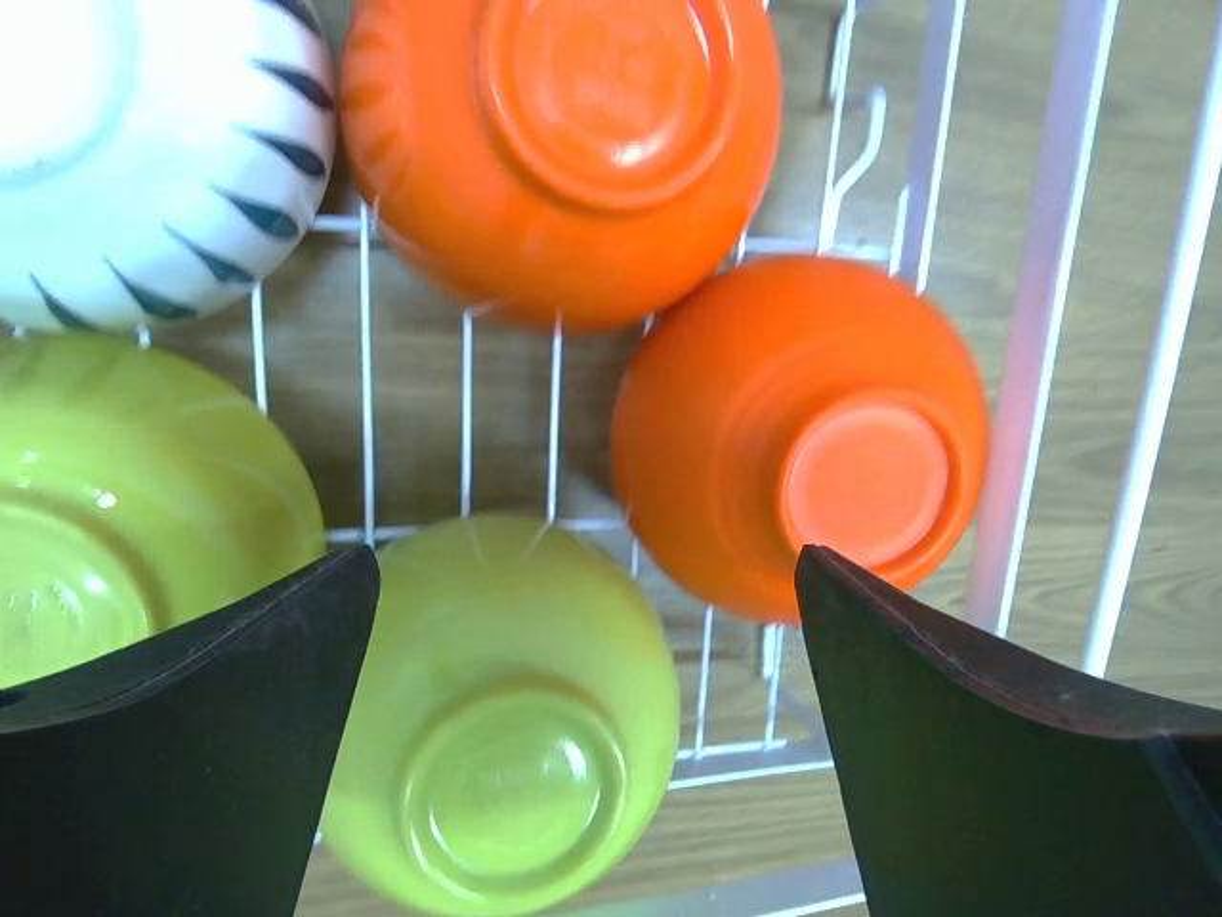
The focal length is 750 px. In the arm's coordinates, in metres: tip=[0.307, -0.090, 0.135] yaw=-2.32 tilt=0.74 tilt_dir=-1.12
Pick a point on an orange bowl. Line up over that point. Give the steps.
Orange bowl: pixel (562, 157)
Spot straight below the gripper: (491, 458)
Gap right in the image ~ 0.000 m
Gap up in the image ~ 0.078 m
Image right, in the arm's axes = (cos(yaw), sin(yaw)) = (cos(-2.32), sin(-2.32)) = (-0.681, -0.732)
Image up, in the arm's axes = (-sin(yaw), cos(yaw)) = (0.732, -0.681)
Move = gap right * image right + gap up * image up = 0.000 * (-0.681, -0.732) + 0.078 * (0.732, -0.681) = (0.057, -0.053) m
Target = tip + move = (0.307, -0.090) + (0.057, -0.053) = (0.364, -0.143) m
Distance to move = sqrt(0.057**2 + (-0.053)**2) = 0.078 m
Already lined up (within 0.02 m)? 0.078 >= 0.02, so no
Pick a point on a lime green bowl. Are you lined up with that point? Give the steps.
Lime green bowl: pixel (159, 501)
Spot straight below the gripper: (491, 458)
Gap right in the image ~ -0.082 m
Gap up in the image ~ 0.011 m (measured in the arm's xy plane; from this camera angle, the point appears below the landing spot)
Image right, in the arm's axes = (cos(yaw), sin(yaw)) = (cos(-2.32), sin(-2.32)) = (-0.681, -0.732)
Image up, in the arm's axes = (-sin(yaw), cos(yaw)) = (0.732, -0.681)
Move = gap right * image right + gap up * image up = -0.082 * (-0.681, -0.732) + 0.011 * (0.732, -0.681) = (0.064, 0.053) m
Target = tip + move = (0.307, -0.090) + (0.064, 0.053) = (0.371, -0.037) m
Distance to move = sqrt(0.064**2 + 0.053**2) = 0.083 m
Lined up (within 0.02 m)? 0.083 >= 0.02, so no
